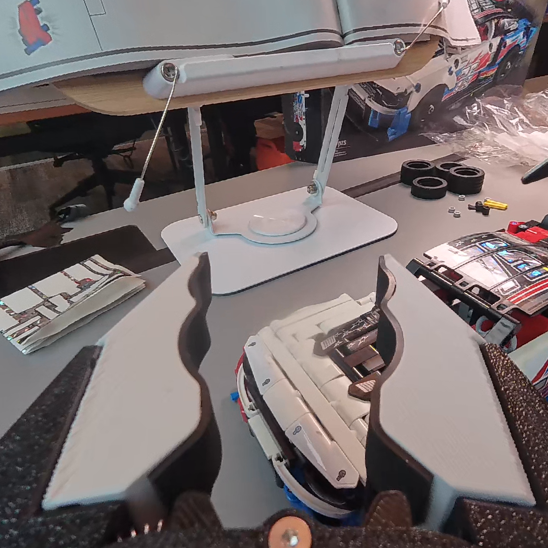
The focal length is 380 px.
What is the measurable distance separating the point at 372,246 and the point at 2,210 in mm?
2769

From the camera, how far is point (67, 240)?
448 mm

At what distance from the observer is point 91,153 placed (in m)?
2.15

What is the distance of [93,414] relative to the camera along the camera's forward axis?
2.97 inches

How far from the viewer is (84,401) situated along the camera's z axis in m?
0.08

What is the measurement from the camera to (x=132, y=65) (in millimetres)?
252

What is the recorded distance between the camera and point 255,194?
516 millimetres

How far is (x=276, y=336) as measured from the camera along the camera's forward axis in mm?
212

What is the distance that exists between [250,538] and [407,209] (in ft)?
1.44

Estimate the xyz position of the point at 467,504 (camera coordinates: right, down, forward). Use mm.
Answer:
(31, 37, 56)

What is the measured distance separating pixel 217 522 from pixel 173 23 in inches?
11.29

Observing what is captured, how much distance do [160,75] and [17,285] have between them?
24.5 centimetres

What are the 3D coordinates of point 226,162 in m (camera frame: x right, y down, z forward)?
(-0.239, -0.589, 2.085)

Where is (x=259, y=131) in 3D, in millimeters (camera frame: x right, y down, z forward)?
(-62, -711, 1960)

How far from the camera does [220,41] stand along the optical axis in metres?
0.27

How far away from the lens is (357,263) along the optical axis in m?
0.35
